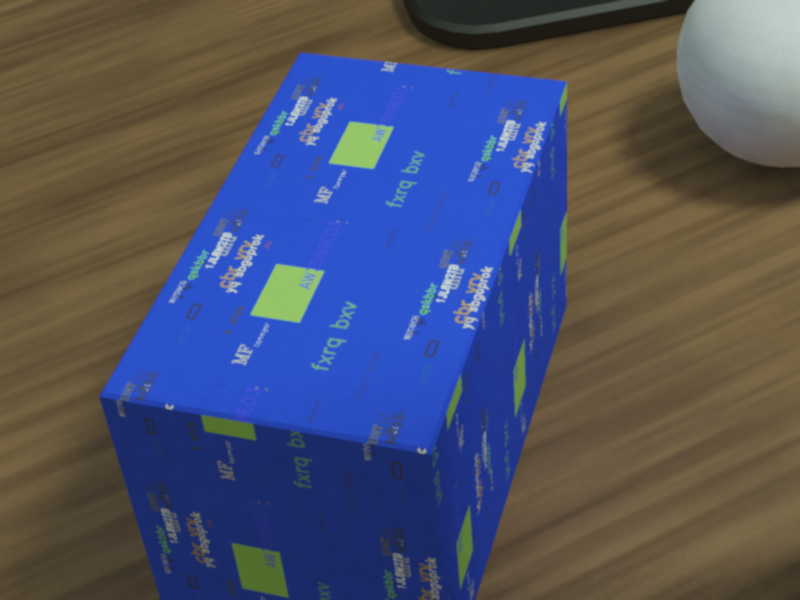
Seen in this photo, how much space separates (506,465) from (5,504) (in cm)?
13.0

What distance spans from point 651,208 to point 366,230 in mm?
145

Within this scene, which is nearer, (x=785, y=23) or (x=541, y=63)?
(x=785, y=23)

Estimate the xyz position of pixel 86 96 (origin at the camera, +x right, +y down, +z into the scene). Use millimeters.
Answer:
(-108, -70, 529)

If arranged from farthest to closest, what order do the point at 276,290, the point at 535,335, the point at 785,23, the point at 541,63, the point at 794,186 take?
the point at 541,63
the point at 794,186
the point at 785,23
the point at 535,335
the point at 276,290

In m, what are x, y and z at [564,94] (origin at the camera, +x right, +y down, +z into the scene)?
(0.041, -0.051, 0.382)

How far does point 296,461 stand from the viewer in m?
0.31

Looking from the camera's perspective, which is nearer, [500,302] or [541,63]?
[500,302]

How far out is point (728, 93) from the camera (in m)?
0.44

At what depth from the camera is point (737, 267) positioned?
0.44 m

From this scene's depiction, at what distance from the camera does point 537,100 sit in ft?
1.24

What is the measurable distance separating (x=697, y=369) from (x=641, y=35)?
6.32 inches

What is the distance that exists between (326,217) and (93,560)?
0.11 m

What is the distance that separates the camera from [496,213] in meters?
0.35

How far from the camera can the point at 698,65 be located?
44.6cm

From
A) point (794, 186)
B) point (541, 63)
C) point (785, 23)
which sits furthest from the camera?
point (541, 63)

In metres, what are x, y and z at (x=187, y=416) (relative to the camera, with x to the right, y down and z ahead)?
(-0.043, 0.024, 0.311)

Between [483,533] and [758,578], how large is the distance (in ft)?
0.22

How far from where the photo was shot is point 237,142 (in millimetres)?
503

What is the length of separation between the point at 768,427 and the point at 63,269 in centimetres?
21.1

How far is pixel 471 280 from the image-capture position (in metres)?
0.33

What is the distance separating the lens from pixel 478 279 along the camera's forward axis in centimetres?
33.1
